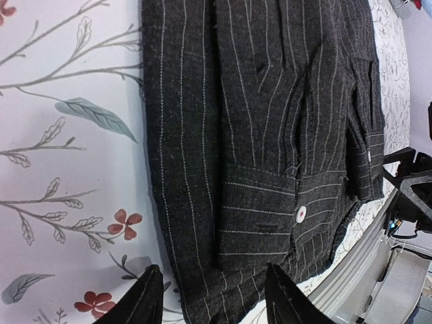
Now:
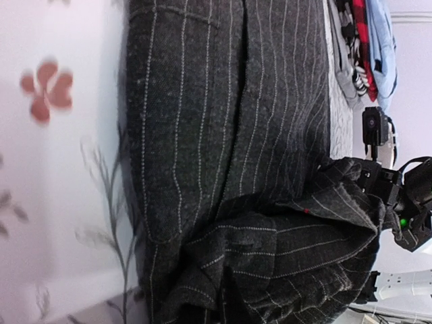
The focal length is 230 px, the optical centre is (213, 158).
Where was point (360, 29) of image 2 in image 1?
out of view
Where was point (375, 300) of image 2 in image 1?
out of view
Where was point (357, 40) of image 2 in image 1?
out of view
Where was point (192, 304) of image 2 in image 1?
on the gripper
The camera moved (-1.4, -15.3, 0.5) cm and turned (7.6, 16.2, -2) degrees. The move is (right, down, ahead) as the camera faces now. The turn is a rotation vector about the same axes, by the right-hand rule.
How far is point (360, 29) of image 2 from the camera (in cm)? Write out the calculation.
Same point in image 1: out of view, so can't triangulate
Depth by eye ≈ 30.7 cm
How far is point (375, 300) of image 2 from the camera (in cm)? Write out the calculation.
Same point in image 1: out of view, so can't triangulate
Depth by eye ≈ 41.0 cm
